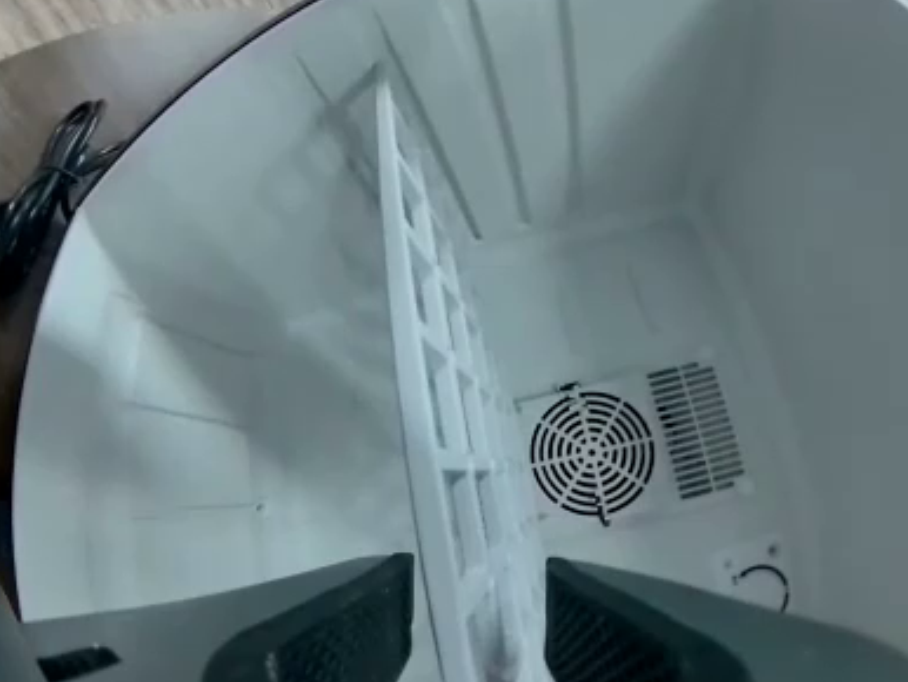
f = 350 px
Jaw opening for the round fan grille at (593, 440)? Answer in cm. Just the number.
8.3
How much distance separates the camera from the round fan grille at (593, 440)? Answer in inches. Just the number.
8.9
